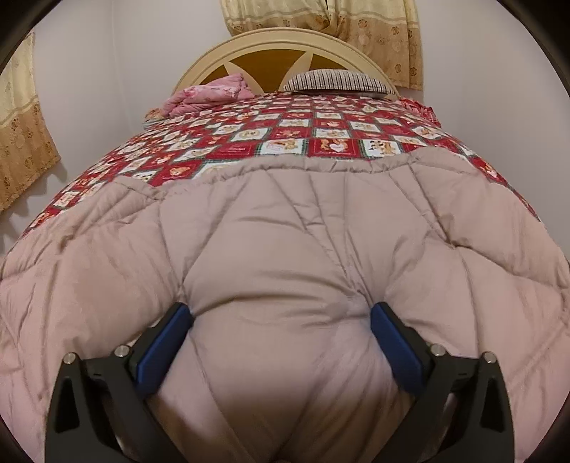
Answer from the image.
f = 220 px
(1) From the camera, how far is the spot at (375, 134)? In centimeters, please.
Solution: 41.8 cm or so.
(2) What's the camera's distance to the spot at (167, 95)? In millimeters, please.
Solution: Close to 1394 mm.
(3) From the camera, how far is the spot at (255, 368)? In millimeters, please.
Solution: The depth is 84 mm.
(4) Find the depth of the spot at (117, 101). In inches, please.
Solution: The depth is 52.2 in.
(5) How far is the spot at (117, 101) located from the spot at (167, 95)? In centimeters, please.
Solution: Somewhere around 58.9 cm.
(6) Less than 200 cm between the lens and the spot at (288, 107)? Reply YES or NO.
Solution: YES.
